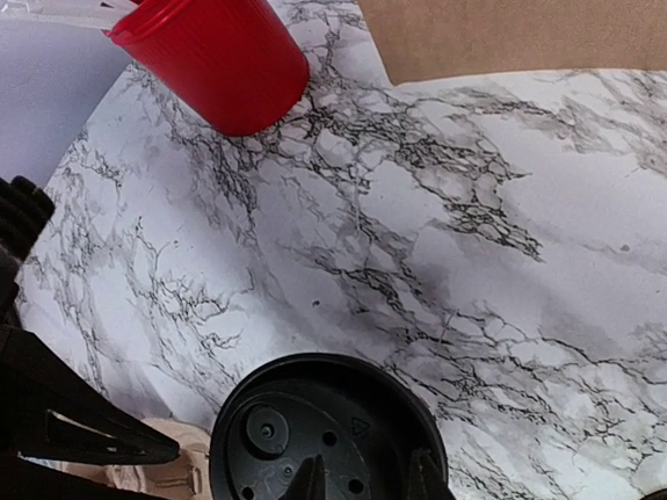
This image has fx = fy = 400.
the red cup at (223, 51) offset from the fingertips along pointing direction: 0.215 meters.
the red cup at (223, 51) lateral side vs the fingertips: Left.
